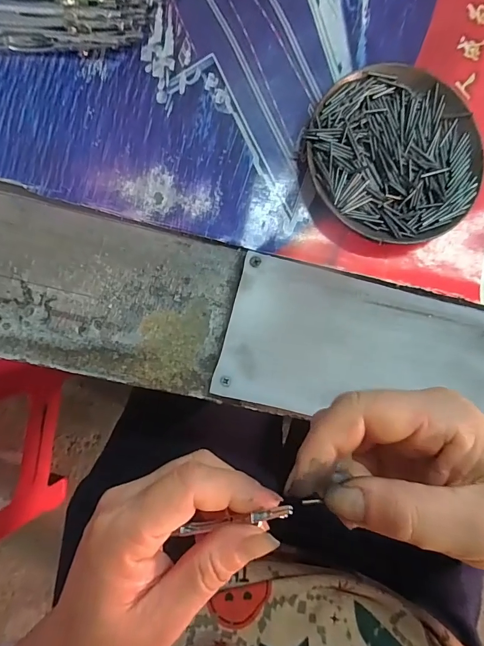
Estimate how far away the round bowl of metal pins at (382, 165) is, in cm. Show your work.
Edges: (392, 63), (392, 244)
Actual size ~ 12.1 cm
Size in pixels = 244 - 63 = 181 px
Focal length ~ 390 px
Distance = focal length * actual size / size in pixels = 390 * 12.1 / 181 = 26.1 cm
